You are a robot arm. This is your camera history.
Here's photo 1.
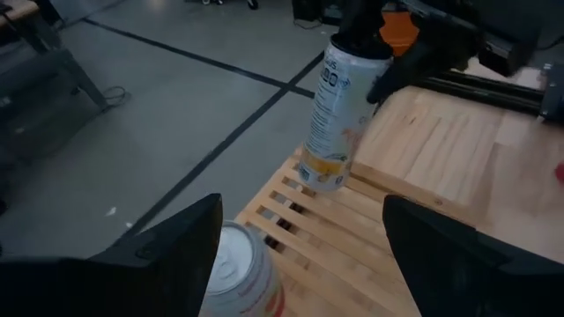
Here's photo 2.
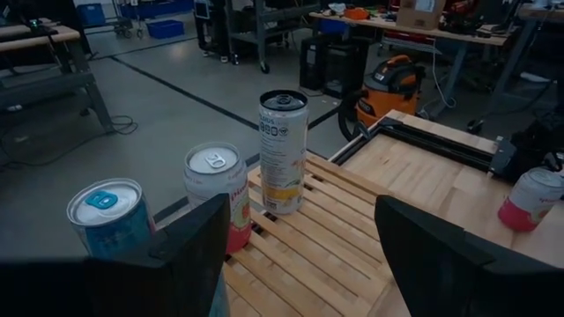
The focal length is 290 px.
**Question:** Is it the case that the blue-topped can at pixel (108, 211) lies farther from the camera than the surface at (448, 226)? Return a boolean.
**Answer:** true

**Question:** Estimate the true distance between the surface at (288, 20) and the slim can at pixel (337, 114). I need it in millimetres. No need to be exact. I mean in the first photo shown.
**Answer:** 3149

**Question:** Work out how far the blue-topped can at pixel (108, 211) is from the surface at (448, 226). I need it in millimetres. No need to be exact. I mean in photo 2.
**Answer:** 218

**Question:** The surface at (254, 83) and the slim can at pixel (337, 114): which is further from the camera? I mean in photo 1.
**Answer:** surface at (254, 83)

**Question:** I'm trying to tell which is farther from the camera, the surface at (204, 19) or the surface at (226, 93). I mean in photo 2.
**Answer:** surface at (204, 19)

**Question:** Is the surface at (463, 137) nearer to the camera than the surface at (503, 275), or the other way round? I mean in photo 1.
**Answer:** surface at (503, 275)

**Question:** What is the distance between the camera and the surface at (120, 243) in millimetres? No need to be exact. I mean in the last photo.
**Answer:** 212

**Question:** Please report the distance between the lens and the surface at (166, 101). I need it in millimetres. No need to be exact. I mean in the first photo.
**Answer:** 2374

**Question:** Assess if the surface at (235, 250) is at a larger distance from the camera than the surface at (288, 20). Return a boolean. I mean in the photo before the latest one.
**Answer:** false

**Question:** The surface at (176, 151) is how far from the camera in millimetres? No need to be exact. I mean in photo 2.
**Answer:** 2319

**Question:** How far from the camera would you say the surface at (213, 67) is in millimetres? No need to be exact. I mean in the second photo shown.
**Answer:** 3939

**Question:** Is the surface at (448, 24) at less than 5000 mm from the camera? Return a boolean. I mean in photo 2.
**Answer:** true

